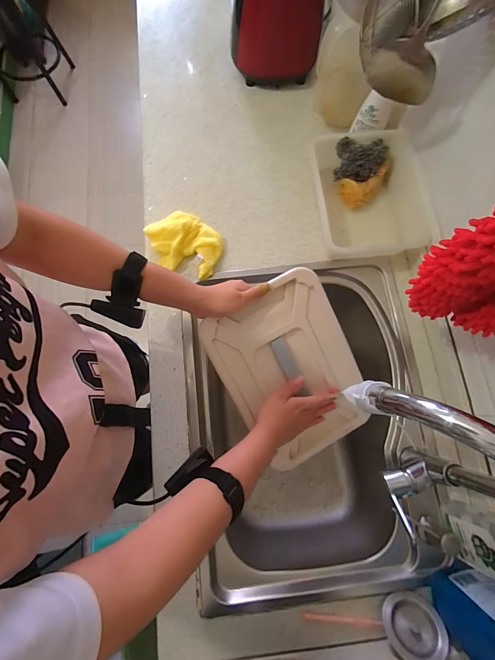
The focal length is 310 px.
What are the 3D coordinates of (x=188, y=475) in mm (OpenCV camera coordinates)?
(-73, 183, 386)

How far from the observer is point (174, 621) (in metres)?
0.471

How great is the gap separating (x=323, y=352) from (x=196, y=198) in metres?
0.419

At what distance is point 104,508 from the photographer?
0.435m

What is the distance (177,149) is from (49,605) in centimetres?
77.2

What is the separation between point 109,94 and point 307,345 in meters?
1.967

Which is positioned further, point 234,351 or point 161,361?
point 161,361

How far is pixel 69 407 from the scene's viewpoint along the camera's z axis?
0.288 m

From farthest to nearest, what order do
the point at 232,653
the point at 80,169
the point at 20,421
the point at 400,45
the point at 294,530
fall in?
the point at 80,169 → the point at 294,530 → the point at 232,653 → the point at 400,45 → the point at 20,421

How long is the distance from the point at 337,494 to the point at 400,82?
756 millimetres

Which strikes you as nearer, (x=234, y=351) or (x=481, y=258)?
(x=481, y=258)

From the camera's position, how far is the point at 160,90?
29.89 inches

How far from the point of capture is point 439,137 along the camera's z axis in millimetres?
527

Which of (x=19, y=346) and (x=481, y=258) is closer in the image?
(x=19, y=346)

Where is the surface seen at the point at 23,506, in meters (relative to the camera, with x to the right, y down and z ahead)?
(-0.190, 0.150, 0.262)

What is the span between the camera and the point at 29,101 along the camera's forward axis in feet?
5.349

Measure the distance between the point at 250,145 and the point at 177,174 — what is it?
0.585 feet

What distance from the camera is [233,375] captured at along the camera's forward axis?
49.2 cm

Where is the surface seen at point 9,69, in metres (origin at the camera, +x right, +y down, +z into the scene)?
(-1.167, -1.276, 1.513)

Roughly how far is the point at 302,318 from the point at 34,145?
77.54 inches

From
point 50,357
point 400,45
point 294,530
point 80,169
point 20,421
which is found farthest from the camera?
point 80,169

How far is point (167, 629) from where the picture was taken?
46.9 cm

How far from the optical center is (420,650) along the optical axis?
1.424ft
